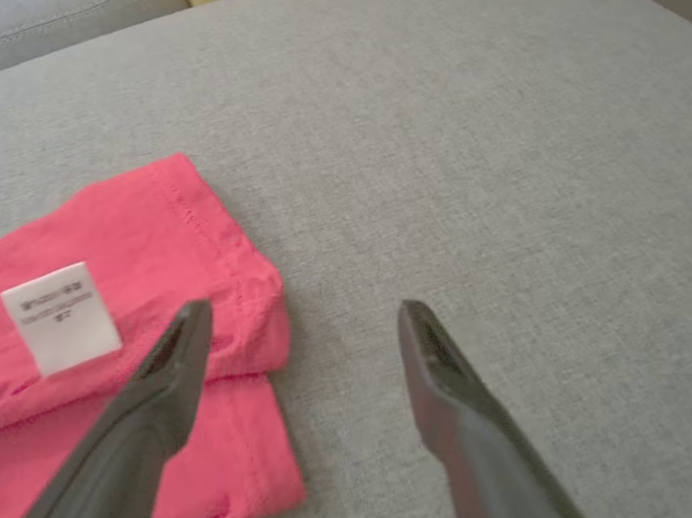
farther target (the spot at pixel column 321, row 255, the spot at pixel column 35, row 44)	the spot at pixel column 35, row 44
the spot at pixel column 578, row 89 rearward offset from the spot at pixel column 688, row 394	8.8 centimetres
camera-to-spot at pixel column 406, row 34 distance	29.8 centimetres
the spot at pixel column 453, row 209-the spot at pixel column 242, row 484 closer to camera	the spot at pixel column 242, row 484
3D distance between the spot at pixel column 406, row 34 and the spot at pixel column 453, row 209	14.4 centimetres
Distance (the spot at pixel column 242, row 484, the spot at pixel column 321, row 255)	9.5 centimetres
